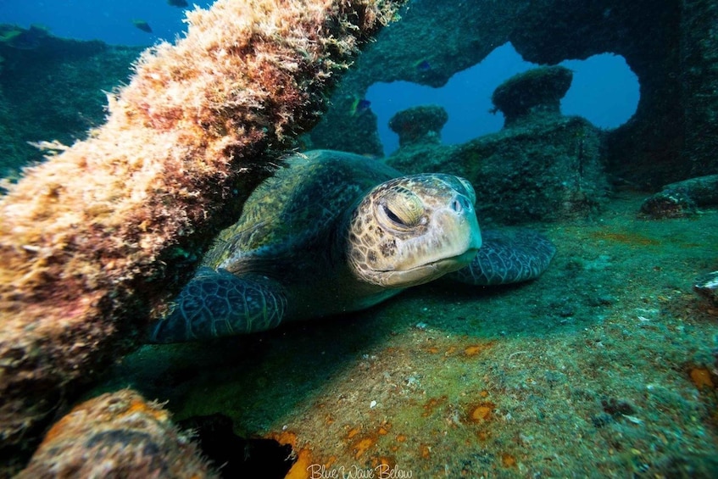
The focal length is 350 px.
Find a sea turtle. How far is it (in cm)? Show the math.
Pixel: (343, 248)
Opposite edges: (153, 326), (540, 235)
Size in pixels = sqrt((540 - 153)**2 + (326 - 235)**2) = 398 px
True size ~ 58.0 cm
Distance from the camera = focal length * true size / size in pixels = 350 * 58.0 / 398 = 51.0 cm
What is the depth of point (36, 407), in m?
0.24
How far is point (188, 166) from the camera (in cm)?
28.5
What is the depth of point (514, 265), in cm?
56.1
